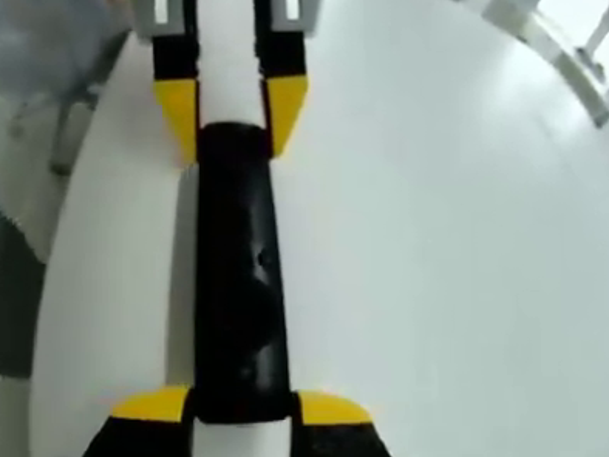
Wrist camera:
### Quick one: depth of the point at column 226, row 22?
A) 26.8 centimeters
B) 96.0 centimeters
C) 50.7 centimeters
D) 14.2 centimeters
A

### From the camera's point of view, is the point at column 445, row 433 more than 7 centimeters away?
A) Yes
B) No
A

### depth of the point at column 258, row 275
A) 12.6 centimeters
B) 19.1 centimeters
A

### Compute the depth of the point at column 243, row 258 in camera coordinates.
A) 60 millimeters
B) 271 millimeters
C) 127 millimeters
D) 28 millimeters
C

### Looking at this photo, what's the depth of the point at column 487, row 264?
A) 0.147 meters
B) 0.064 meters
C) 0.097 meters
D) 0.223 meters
D

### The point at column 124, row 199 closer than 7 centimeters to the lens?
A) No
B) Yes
A

